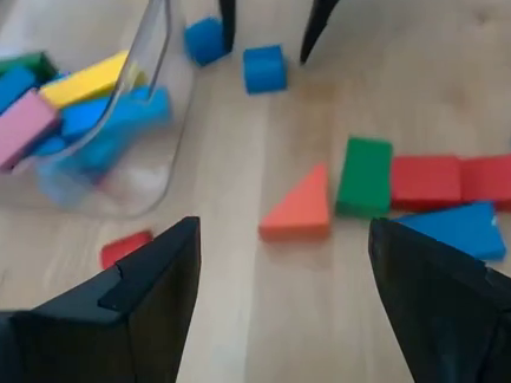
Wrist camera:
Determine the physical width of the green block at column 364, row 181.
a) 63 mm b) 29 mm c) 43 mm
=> b) 29 mm
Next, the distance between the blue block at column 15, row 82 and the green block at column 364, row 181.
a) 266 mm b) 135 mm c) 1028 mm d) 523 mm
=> a) 266 mm
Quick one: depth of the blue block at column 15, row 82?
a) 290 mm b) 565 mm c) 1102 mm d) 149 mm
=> a) 290 mm
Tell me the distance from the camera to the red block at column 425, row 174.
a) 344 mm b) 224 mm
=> b) 224 mm
